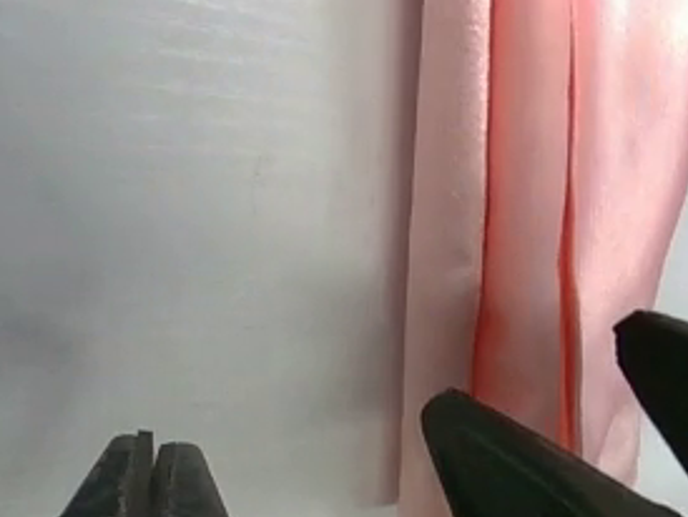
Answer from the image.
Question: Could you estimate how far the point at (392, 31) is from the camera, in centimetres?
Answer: 19.9

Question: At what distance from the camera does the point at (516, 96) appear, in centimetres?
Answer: 19.9

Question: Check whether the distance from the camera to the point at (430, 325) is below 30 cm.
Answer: Yes

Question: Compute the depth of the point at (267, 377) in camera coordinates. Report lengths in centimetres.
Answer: 21.5

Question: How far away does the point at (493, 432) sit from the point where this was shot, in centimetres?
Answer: 18.1

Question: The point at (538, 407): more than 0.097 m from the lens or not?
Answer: Yes

